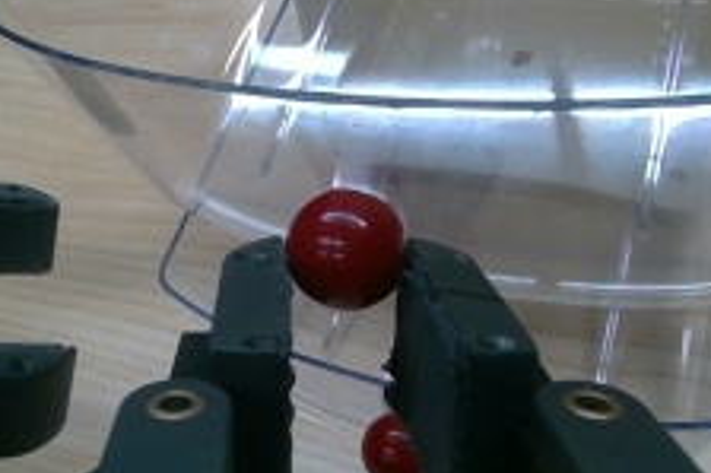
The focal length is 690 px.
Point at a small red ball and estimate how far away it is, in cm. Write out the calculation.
Pixel: (347, 230)
Edge pixels: (345, 188), (345, 309)
Size in the image = 309 - 188 = 121 px
Physical size ≈ 1.8 cm
Depth = focal length × physical size / size in the image = 690 × 1.8 / 121 = 10.3 cm
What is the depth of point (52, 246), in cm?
18.5
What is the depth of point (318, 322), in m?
0.22
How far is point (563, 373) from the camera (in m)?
0.19
